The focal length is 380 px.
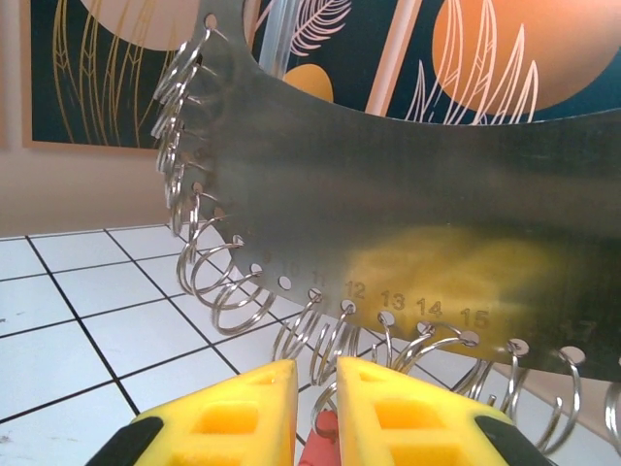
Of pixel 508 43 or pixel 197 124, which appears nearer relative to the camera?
pixel 197 124

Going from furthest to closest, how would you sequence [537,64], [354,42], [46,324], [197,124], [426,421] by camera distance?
1. [354,42]
2. [537,64]
3. [46,324]
4. [197,124]
5. [426,421]

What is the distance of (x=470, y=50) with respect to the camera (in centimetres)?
53.2

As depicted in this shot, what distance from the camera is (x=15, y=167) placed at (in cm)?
54.4

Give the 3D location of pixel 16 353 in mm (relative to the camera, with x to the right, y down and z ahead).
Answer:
(-263, 105, 340)

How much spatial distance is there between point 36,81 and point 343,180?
2.027 ft

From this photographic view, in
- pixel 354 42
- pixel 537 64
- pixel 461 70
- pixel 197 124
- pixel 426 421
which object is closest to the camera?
pixel 426 421

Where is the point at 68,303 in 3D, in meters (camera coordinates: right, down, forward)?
(-0.267, 0.073, 0.419)

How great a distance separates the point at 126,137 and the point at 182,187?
0.62m

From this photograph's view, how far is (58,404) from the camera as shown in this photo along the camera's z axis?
30.7 centimetres

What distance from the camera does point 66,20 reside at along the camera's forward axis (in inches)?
20.57

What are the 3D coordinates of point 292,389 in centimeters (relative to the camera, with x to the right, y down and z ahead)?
(-0.4, 3.2, 7.9)

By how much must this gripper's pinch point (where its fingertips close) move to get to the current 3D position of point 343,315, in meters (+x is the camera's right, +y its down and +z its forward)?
(0.006, -0.015, 0.003)

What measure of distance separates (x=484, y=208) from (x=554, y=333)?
0.096 feet

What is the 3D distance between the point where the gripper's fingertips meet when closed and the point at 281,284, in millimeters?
26

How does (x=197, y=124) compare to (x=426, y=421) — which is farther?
(x=197, y=124)

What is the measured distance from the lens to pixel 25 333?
0.36 metres

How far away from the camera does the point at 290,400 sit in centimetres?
7.4

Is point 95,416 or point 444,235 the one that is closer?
point 444,235

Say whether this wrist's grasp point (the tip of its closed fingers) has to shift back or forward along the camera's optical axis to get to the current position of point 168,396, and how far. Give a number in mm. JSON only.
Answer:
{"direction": "forward", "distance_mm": 250}

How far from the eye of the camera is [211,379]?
0.37 m

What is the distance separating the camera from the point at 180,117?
10.1cm

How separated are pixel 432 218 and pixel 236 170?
1.99 inches

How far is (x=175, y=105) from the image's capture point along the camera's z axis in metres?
0.10

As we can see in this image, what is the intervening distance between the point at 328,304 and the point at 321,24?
0.73 meters

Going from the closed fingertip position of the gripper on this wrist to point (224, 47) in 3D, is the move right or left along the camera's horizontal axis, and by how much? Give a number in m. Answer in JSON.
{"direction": "left", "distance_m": 0.023}

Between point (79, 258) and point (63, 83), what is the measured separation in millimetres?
259
